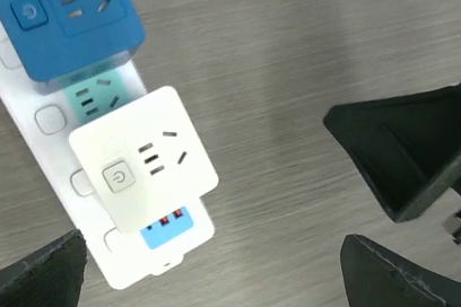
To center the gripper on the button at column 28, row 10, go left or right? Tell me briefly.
Measured against the claw, the button at column 28, row 10 lies left.
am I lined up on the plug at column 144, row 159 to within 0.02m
Nope
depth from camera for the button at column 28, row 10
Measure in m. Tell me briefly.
The z-distance from the camera to the button at column 28, row 10 is 0.197m.
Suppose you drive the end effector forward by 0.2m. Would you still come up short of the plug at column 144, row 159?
Nope
